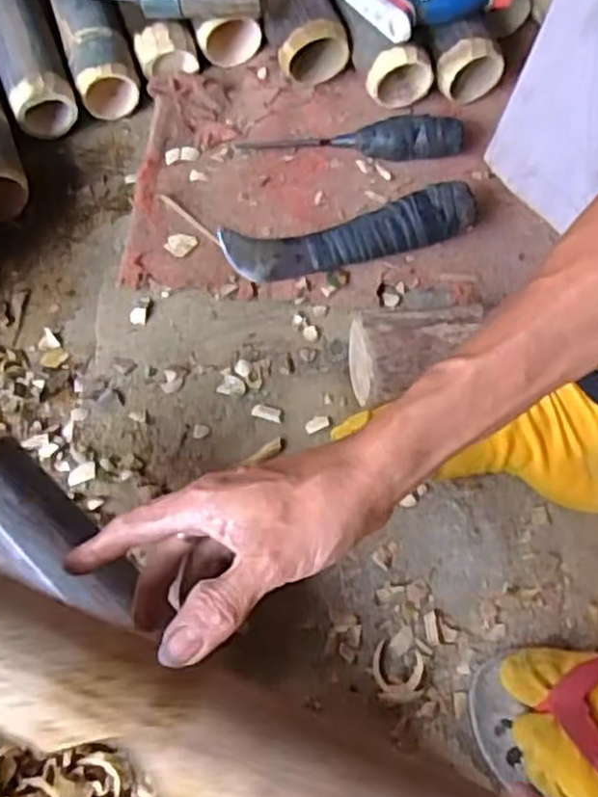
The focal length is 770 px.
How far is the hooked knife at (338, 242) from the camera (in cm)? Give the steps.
Opposite edges: (227, 260), (478, 207)
True span across the view ≈ 21.2 cm
Apparent span = √((478 − 227)² + (260 − 207)²) = 257 px
Depth = focal length × true span / apparent span = 770 × 21.2 / 257 = 63.5 cm
